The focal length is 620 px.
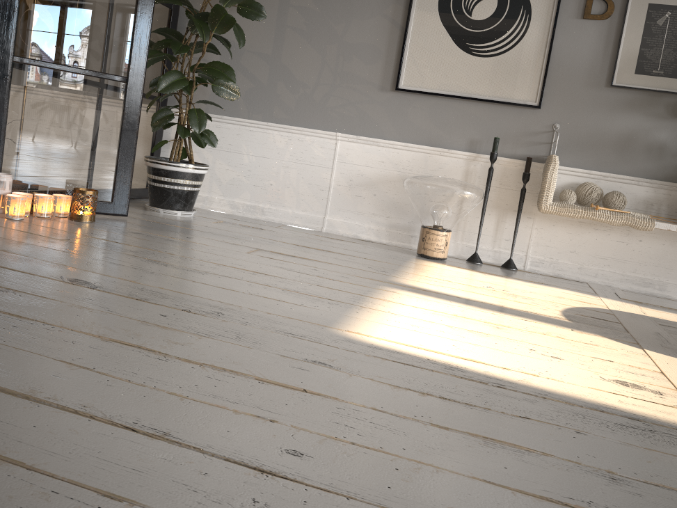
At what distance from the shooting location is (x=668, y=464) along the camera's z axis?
45.9 inches

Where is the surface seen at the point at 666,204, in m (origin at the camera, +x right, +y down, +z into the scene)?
(1.72, -0.26, 3.24)

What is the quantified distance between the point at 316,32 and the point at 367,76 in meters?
0.42

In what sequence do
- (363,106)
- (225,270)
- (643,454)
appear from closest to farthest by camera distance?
(643,454)
(225,270)
(363,106)

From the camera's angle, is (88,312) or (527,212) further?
(527,212)

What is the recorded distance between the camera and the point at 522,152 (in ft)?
11.1

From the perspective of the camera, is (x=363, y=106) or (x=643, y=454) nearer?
(x=643, y=454)

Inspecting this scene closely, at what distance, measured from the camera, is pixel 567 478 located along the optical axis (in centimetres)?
105

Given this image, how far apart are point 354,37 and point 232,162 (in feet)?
3.51

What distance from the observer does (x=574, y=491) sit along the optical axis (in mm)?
1009

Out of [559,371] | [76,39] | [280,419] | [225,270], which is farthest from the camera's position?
[76,39]

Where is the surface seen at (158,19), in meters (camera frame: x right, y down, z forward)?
(-1.09, -1.42, 3.63)

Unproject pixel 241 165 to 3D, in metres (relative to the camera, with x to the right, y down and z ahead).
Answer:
(-0.61, -0.56, 3.82)

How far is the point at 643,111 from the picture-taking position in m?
3.21

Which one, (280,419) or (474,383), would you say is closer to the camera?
(280,419)

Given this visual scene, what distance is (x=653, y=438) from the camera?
129cm

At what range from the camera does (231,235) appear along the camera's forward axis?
9.82ft

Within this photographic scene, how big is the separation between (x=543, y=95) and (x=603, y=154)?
0.45 meters

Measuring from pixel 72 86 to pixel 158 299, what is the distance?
1.55m

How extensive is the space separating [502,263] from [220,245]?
1.63 m

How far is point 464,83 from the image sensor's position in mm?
3402

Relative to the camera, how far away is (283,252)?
2.74 m

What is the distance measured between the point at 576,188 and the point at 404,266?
45.7 inches
